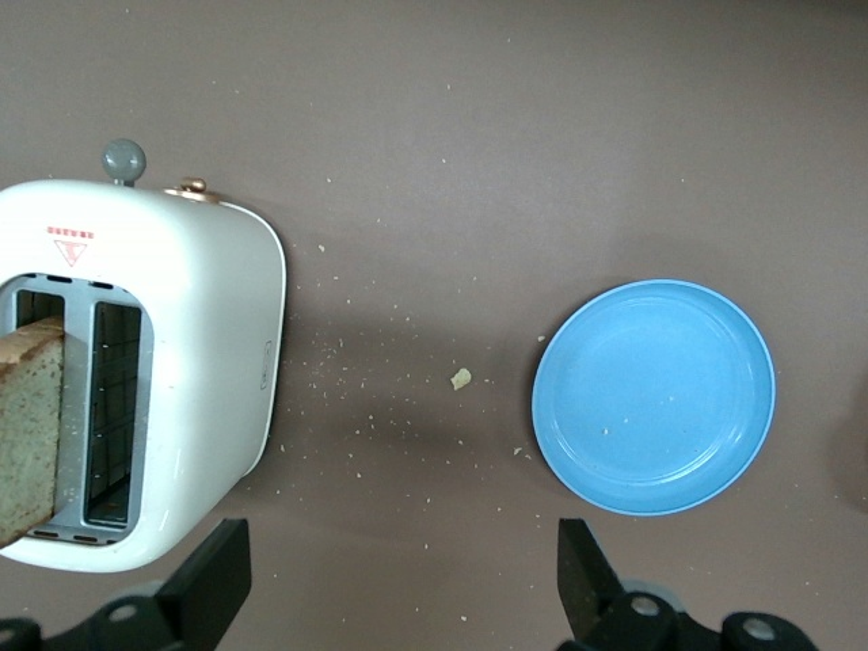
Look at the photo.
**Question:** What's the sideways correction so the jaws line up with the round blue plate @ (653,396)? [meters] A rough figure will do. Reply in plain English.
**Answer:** For the fingers to line up with the round blue plate @ (653,396), the hand should shift 0.19 meters to the right.

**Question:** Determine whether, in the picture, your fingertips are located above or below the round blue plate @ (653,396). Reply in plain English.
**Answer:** In the picture, the fingertips are below the round blue plate @ (653,396).

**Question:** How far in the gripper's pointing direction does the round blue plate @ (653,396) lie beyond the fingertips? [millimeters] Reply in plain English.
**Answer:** The axial distance from the jaws to the round blue plate @ (653,396) is 281 millimeters.

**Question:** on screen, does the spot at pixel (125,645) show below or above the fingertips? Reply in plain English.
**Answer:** In the photo, the spot at pixel (125,645) is below the fingertips.

